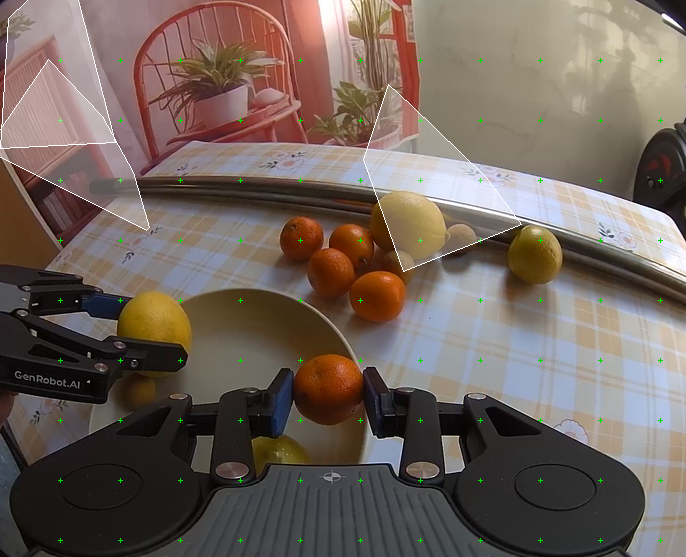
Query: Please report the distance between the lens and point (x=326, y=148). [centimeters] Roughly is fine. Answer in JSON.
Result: {"result_cm": 46}
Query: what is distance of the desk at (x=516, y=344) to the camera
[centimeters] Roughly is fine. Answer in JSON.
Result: {"result_cm": 20}
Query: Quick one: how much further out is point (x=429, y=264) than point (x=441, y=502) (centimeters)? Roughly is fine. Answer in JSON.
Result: {"result_cm": 22}
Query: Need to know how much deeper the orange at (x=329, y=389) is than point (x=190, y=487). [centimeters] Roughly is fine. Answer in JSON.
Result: {"result_cm": 7}
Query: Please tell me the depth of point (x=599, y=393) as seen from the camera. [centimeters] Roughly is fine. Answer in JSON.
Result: {"result_cm": 16}
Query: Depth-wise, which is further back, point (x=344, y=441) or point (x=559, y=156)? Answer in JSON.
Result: {"result": "point (x=559, y=156)"}
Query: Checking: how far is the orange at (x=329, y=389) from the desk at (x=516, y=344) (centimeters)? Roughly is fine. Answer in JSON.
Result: {"result_cm": 16}
